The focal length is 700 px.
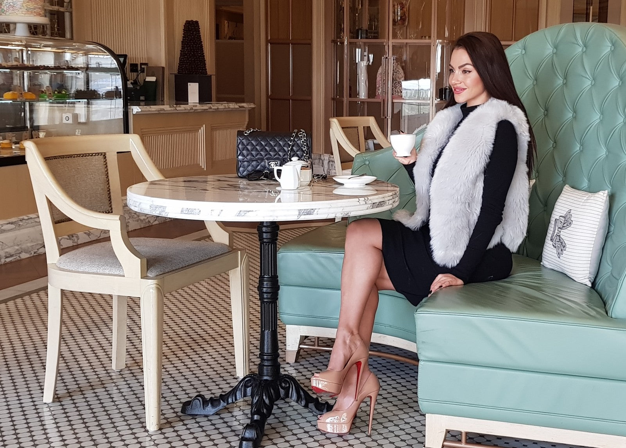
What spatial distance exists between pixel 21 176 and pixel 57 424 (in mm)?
2577

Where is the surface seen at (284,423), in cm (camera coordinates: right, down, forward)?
(-10, 68, 237)

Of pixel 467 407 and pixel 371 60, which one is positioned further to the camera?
pixel 371 60

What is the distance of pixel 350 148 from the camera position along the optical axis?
483 cm

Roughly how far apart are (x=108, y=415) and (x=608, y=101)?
213 centimetres

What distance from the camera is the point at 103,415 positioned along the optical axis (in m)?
2.42

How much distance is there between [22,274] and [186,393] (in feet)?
6.81

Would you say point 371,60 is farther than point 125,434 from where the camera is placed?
Yes

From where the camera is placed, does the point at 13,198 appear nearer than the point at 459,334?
No

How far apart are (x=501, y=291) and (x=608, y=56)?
1045mm

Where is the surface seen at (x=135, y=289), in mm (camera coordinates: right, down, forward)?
(-585, 215, 2307)

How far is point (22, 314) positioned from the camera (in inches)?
139

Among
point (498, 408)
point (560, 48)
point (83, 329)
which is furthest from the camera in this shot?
point (83, 329)

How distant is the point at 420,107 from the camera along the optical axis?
7.59 meters

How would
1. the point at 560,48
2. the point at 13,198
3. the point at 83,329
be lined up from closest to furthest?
the point at 560,48 → the point at 83,329 → the point at 13,198

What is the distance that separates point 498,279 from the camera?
2422mm

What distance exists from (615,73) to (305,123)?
5.82 metres

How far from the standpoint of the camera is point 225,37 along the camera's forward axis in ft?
34.2

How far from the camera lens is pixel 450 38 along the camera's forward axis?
750 centimetres

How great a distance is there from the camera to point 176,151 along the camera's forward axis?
6211 millimetres

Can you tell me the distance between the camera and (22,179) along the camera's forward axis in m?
4.52

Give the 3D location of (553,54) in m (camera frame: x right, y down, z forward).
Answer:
(0.97, -0.68, 2.83)

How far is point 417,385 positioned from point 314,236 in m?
0.77
